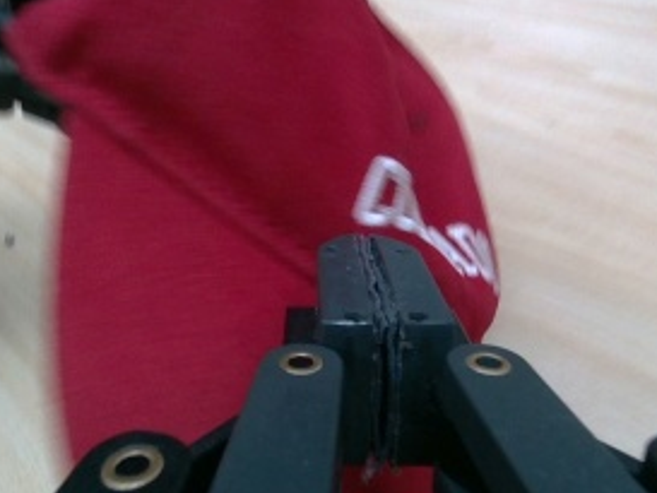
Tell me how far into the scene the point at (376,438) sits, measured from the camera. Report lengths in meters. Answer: It's 0.082 m away.
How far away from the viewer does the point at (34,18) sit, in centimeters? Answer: 12.6 cm.
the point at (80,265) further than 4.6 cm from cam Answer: yes
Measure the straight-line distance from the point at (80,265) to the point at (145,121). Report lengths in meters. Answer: That's roughly 0.037 m.
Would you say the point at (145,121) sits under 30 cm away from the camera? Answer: yes
